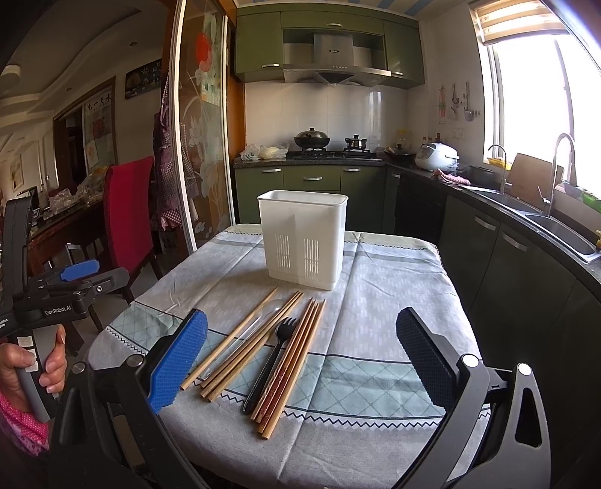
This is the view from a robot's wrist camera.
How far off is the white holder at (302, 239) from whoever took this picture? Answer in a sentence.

The camera is 379 millimeters from the white holder at (302, 239).

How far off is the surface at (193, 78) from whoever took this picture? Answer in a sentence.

The camera is 926 millimeters from the surface at (193, 78).

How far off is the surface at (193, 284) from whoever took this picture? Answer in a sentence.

The camera is 434 millimeters from the surface at (193, 284).

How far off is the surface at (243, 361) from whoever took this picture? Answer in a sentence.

The camera is 269 millimeters from the surface at (243, 361).

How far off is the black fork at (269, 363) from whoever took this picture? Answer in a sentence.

The camera is 272 millimeters from the black fork at (269, 363).

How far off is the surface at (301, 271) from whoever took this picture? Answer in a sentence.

The camera is 411 millimeters from the surface at (301, 271).

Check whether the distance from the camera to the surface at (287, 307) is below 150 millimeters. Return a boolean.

False

